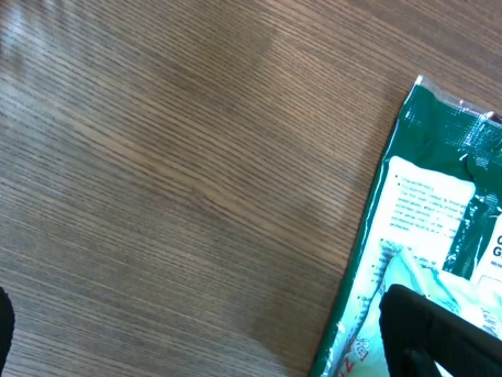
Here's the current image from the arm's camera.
1. How far to go forward till I'm level with the green package @ 457,202?
About 11cm.
2. The green package @ 457,202: left or right of the hand?
Right.
